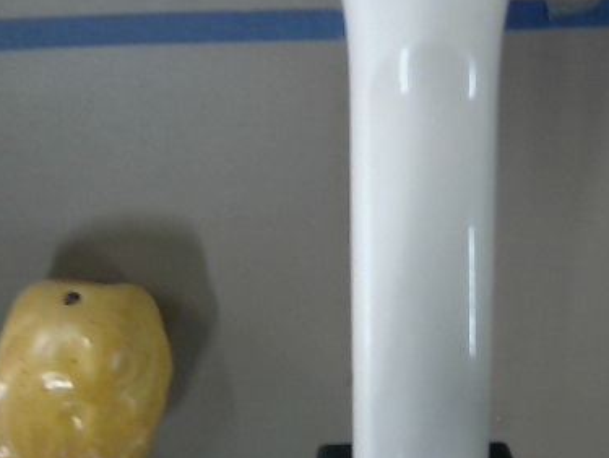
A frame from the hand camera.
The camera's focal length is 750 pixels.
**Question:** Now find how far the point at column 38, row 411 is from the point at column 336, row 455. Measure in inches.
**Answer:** Approx. 5 inches

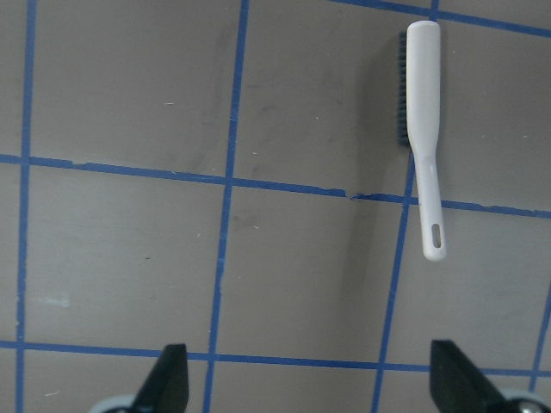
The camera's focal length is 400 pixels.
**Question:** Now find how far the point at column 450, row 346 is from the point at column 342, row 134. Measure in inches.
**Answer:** Approx. 16 inches

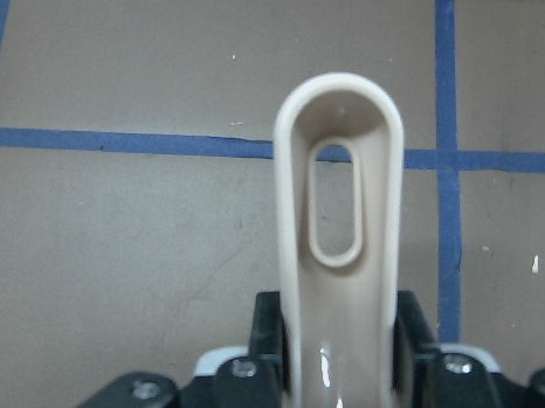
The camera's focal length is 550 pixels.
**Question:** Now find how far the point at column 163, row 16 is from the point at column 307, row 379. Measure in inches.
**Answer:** Approx. 8 inches

